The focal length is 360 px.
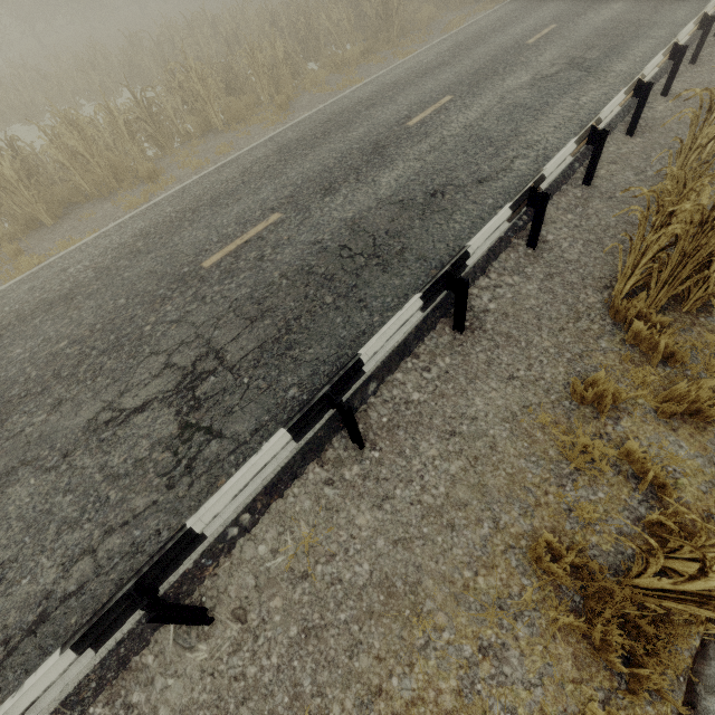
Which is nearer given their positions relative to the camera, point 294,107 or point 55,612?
point 55,612

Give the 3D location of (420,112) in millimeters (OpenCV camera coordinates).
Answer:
(1526, -5927, 8641)

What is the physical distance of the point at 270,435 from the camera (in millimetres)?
3998

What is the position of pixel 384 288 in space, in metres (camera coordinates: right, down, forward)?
(0.39, -0.99, 5.13)

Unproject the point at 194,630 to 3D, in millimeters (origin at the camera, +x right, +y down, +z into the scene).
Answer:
(-1413, 2374, 3107)

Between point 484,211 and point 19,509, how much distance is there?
24.0 ft

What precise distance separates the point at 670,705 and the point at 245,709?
3106mm

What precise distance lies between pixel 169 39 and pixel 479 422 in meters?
22.9

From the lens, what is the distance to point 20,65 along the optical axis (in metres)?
17.8

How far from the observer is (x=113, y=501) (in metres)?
3.77

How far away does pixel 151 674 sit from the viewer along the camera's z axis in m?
2.97

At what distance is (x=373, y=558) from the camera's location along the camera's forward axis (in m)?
3.25

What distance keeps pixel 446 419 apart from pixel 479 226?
3423mm

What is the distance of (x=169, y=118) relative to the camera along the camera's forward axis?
10.6 metres

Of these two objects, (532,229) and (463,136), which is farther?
(463,136)

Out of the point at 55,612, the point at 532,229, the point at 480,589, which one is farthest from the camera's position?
the point at 532,229

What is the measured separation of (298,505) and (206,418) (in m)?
1.55

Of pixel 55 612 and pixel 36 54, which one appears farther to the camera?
pixel 36 54

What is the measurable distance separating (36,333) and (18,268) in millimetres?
3089

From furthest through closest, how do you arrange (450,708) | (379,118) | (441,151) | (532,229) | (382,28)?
(382,28) > (379,118) > (441,151) > (532,229) > (450,708)

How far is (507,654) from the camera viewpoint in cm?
271

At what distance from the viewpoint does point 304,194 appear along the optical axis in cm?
705

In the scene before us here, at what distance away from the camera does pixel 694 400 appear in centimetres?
345
